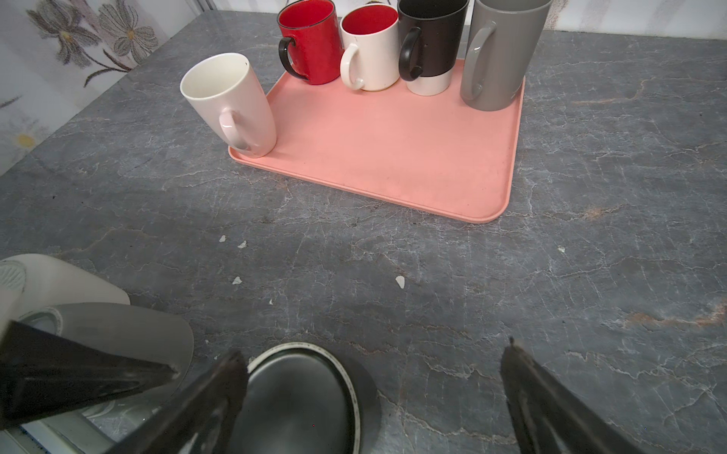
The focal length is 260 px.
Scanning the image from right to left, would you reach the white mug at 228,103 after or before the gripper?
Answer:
After.
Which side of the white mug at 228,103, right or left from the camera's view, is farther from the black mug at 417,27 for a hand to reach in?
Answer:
Left.
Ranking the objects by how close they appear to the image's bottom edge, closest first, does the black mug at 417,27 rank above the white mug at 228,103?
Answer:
No.
